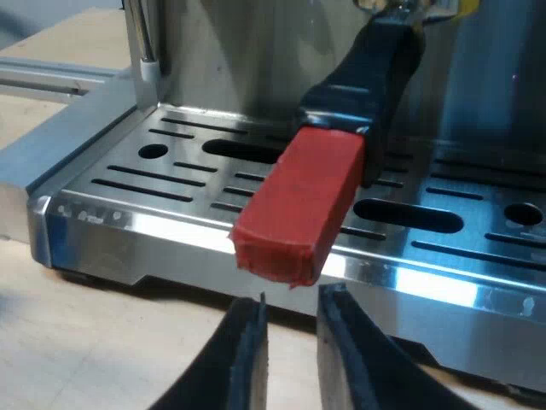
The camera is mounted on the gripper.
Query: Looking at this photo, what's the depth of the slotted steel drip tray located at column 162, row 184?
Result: 305 mm
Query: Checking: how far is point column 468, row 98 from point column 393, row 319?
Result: 142 mm
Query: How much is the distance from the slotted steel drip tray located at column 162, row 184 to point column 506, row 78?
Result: 202 mm
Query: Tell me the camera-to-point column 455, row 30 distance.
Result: 285 mm
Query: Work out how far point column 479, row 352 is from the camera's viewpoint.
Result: 235 mm
